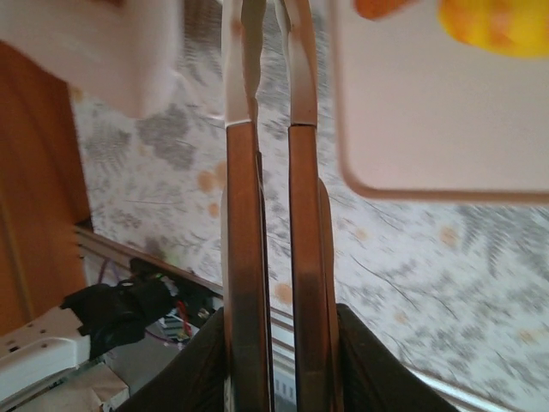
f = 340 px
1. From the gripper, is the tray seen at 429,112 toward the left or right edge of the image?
right
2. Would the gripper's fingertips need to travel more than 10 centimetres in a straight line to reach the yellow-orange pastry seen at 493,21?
yes
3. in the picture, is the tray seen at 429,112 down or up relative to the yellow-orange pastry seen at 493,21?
down
